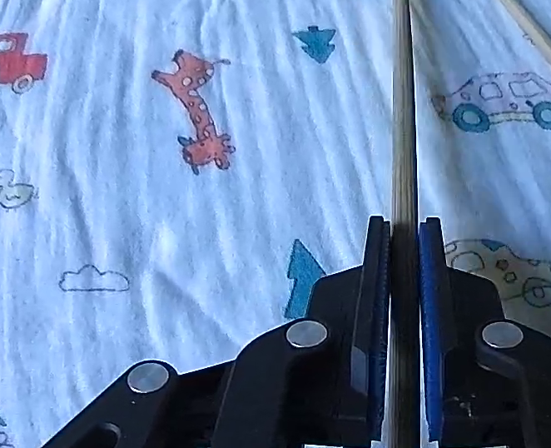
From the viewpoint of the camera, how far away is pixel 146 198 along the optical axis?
0.16m

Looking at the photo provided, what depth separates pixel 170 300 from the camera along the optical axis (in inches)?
5.73

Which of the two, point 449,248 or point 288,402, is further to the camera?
point 449,248

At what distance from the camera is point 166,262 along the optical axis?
151mm

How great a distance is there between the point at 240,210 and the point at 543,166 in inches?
4.06

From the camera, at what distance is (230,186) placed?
16.1 centimetres

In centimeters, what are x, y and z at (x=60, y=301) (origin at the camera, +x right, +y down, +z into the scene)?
(-6.5, 2.6, 14.5)

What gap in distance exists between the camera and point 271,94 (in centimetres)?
17.6

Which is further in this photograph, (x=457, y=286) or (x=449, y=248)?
(x=449, y=248)

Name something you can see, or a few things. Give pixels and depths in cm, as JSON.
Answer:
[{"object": "darker chopstick", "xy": [401, 82], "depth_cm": 16.4}, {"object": "cartoon-print cloth", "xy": [85, 32], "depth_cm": 19.0}]

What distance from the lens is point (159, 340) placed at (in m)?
0.14

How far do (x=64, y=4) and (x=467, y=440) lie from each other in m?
0.22

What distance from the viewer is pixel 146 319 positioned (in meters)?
0.14

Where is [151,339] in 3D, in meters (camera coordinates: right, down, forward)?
(-0.036, 0.033, 0.141)

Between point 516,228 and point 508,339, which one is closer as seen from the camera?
point 508,339

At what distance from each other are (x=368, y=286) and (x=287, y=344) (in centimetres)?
2.2

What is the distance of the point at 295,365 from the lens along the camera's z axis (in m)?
0.08

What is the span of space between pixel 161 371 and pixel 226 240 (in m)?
0.08
